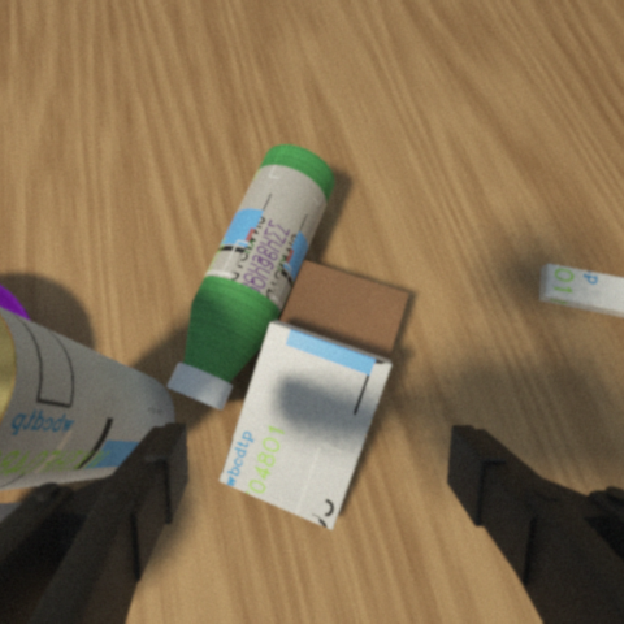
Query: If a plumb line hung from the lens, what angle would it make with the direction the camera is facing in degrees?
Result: 19
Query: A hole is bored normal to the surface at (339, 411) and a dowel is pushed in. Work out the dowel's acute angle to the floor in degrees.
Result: 67
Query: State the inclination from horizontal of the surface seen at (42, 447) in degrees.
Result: 90
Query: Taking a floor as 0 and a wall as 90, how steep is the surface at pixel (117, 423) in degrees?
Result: 90
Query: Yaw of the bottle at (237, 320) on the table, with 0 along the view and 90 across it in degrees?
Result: 20
